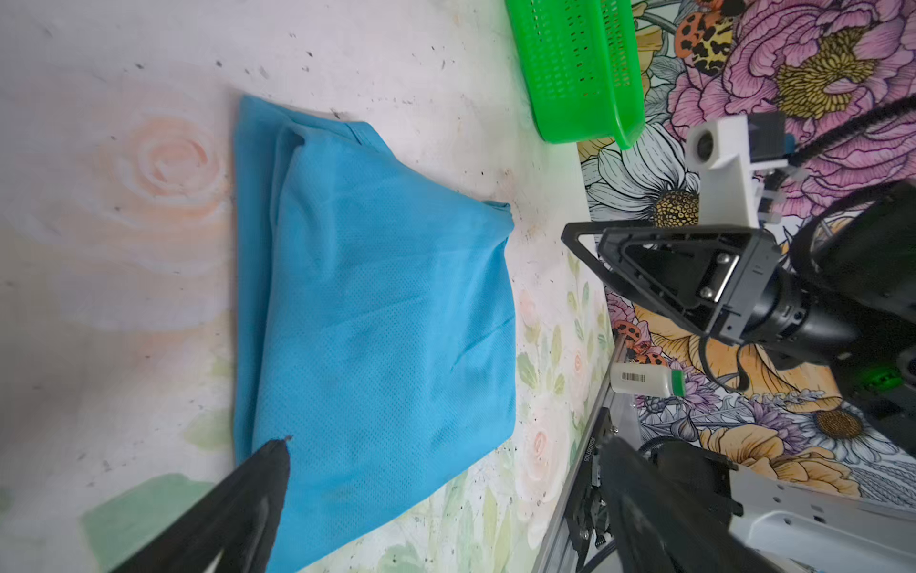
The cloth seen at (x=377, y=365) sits 3.3in from the gripper's fingertips.
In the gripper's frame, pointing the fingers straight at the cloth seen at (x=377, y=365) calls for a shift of 1.4in left and 1.1in down.
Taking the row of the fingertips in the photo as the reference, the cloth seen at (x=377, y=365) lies above it.
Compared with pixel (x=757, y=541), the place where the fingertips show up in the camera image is higher.
